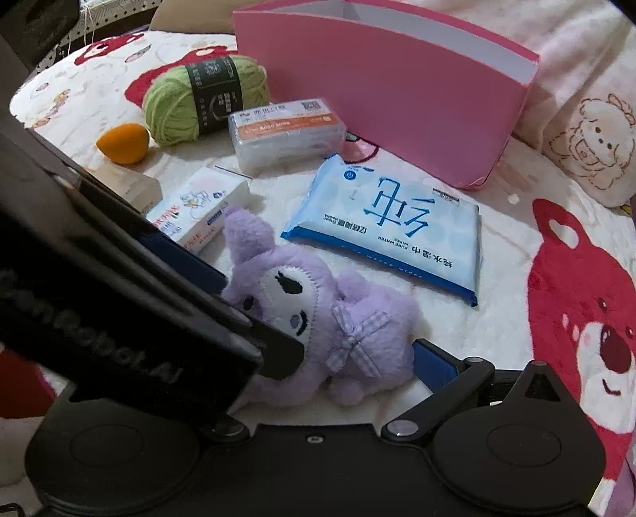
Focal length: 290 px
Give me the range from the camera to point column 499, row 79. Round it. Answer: It's 0.13 meters away.
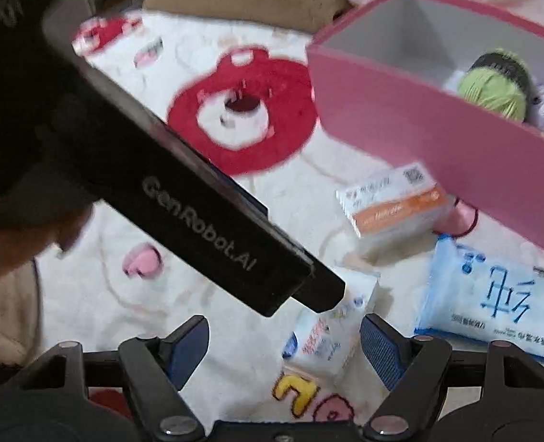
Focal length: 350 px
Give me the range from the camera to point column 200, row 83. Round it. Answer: It's 0.48 meters away.
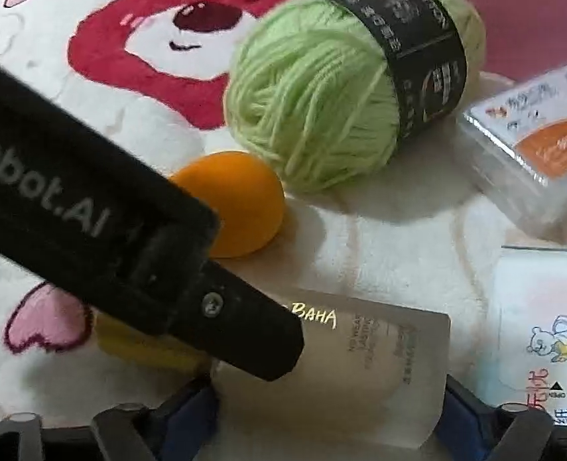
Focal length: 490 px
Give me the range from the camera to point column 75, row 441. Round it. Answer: It's 0.08 meters away.
